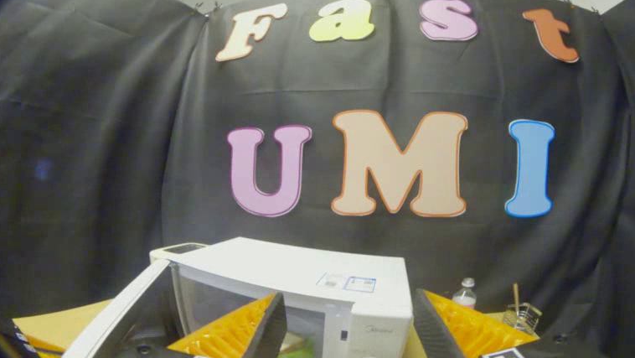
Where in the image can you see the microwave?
(343, 277)

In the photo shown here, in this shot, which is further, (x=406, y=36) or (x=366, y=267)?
(x=406, y=36)

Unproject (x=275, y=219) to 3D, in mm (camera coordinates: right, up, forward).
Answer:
(-131, -139, 812)

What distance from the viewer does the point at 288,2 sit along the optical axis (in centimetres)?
90.6

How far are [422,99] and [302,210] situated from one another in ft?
1.666

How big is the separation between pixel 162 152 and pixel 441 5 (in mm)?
1230

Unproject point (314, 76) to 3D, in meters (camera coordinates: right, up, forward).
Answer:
(-0.016, 0.375, 0.814)

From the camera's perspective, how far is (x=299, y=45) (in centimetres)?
85.2

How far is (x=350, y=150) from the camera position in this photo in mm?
751

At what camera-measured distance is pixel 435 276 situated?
25.42 inches

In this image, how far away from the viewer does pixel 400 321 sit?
0.279m

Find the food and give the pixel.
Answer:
[301, 355]

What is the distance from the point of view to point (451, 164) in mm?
653

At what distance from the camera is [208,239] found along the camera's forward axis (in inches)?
35.09

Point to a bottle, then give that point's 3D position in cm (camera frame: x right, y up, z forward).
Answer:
(467, 293), at (34.2, -30.4, 50.4)

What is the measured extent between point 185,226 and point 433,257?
86.9 centimetres

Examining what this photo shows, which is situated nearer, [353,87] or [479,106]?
[479,106]

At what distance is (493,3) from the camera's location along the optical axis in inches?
23.84

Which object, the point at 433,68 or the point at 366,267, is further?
the point at 433,68

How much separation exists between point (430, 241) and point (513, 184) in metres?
0.298
